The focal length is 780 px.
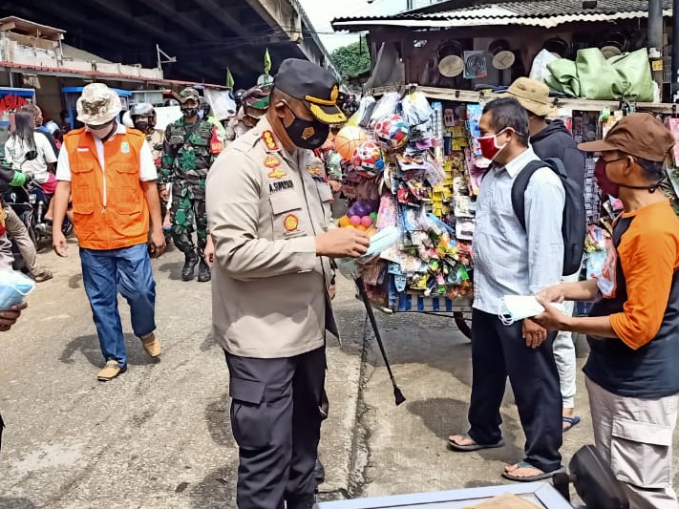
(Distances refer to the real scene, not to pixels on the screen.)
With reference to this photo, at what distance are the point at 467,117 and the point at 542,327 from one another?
2.44 m

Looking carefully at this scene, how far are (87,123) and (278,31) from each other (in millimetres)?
26560

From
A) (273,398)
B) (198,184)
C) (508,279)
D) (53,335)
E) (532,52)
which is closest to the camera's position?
(273,398)

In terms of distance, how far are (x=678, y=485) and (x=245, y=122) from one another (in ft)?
16.8

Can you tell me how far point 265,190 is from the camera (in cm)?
281

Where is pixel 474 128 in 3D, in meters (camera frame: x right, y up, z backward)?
(0.84, 0.80, -5.05)

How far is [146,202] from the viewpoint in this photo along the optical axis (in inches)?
210

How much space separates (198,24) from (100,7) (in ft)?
21.0

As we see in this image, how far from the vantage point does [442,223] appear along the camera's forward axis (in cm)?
506

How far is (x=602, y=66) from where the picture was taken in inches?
245

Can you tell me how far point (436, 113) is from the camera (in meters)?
5.10

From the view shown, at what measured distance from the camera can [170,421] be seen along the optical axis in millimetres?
4614

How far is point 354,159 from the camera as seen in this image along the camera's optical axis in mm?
5194

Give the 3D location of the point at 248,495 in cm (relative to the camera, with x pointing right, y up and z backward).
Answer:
(-33, -87, -283)

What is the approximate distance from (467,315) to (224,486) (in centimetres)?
260

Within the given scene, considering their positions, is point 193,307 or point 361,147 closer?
point 361,147

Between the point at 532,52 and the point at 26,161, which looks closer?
the point at 26,161

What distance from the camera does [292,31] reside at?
3062cm

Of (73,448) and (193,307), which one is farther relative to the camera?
(193,307)

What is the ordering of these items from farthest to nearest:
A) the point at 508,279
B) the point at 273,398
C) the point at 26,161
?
the point at 26,161 > the point at 508,279 > the point at 273,398

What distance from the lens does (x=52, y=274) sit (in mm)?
8660

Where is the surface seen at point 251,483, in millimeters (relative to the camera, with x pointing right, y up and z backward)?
(-321, -828, -2831)

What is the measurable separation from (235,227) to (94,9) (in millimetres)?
22279
